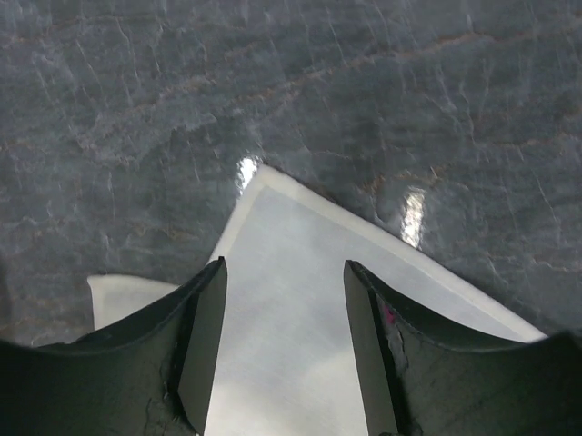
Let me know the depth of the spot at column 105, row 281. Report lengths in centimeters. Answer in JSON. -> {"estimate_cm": 25.4}
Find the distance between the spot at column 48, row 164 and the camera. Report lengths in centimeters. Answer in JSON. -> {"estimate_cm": 23.9}
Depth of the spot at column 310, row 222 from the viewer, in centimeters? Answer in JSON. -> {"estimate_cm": 21.3}
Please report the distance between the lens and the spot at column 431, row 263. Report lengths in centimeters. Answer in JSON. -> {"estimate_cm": 20.7}
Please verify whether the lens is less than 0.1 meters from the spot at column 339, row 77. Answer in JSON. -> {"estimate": false}
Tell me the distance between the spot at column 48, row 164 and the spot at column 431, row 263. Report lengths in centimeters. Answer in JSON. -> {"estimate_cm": 25.6}
